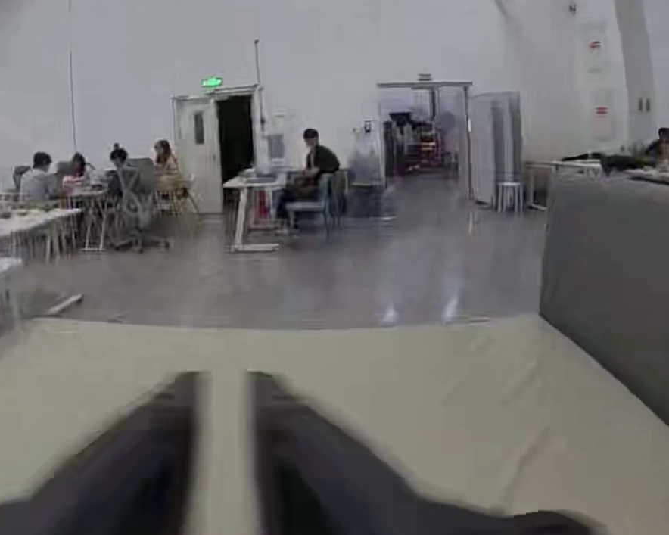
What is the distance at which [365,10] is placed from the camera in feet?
20.97

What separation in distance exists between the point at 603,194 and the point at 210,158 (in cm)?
668.2

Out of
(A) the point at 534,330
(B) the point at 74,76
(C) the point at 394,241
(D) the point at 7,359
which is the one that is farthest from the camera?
(B) the point at 74,76

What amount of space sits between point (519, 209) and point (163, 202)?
5.27m

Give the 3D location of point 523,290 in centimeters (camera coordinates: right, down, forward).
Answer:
(150.9, 22.2, 329.7)

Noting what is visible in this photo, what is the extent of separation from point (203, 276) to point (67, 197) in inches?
86.52

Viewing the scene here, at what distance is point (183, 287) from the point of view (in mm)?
3464

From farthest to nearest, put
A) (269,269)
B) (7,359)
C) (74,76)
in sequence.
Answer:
1. (74,76)
2. (269,269)
3. (7,359)

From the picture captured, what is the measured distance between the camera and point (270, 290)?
11.289 feet

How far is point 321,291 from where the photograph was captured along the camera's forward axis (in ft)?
11.29

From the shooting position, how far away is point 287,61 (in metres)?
6.50

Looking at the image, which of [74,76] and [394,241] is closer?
[394,241]

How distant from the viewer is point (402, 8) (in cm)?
644.3

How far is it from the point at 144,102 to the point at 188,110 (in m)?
0.80

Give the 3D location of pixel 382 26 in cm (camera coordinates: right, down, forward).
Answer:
(98.7, -394.5, 649.9)

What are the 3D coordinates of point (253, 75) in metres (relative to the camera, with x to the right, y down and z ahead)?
(-1.247, -3.156, 6.504)

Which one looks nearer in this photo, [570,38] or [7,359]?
[7,359]

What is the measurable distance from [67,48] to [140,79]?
1.64 meters

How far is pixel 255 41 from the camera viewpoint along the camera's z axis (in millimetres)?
6353

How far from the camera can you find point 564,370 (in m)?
1.15

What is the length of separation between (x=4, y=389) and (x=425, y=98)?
7.58m

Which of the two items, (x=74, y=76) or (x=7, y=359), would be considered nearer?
(x=7, y=359)

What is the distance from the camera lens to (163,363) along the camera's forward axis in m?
1.25
